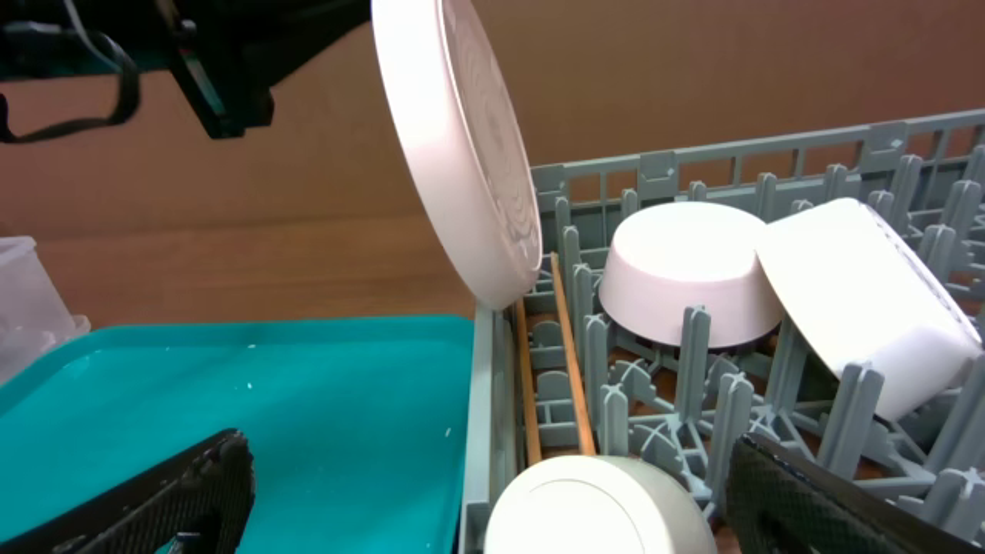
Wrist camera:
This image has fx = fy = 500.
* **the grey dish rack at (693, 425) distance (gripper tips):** 22 centimeters
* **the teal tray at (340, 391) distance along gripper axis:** 23 centimeters
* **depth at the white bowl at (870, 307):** 22 centimeters
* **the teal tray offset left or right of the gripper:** 11 centimeters to the left
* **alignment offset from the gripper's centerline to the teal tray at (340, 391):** 11 centimeters to the left, then 16 centimeters down
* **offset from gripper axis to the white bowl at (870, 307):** 17 centimeters to the right, then 3 centimeters down
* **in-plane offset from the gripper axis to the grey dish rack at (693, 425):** 11 centimeters to the right, then 12 centimeters down
